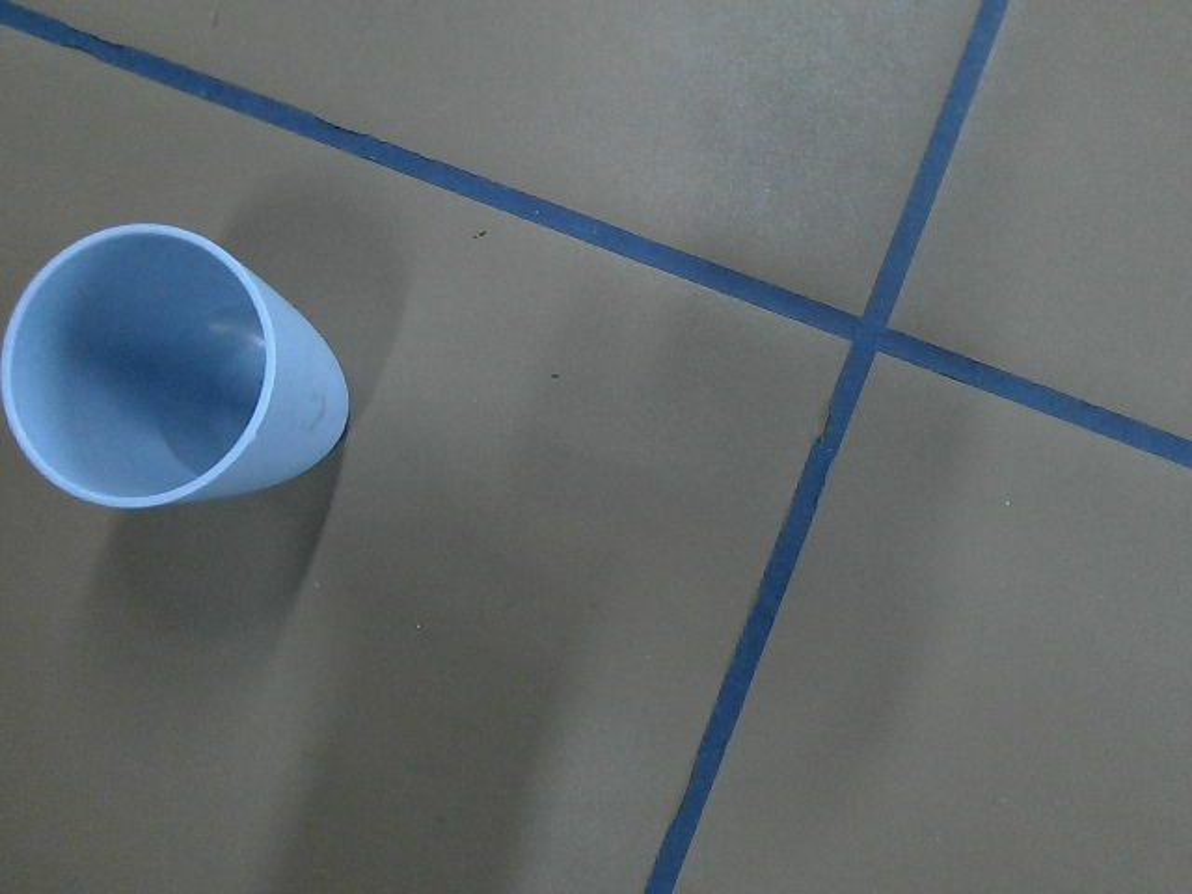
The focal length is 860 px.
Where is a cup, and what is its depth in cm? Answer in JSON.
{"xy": [162, 380], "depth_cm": 30.5}
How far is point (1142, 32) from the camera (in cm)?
34.4
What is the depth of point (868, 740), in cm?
32.7
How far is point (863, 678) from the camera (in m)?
0.33
